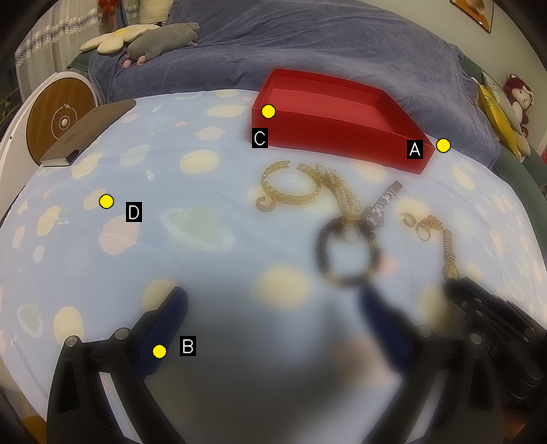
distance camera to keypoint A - 347 mm
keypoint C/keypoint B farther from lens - Keypoint C
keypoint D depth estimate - 177 mm
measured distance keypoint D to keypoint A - 621 mm
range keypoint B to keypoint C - 231 mm
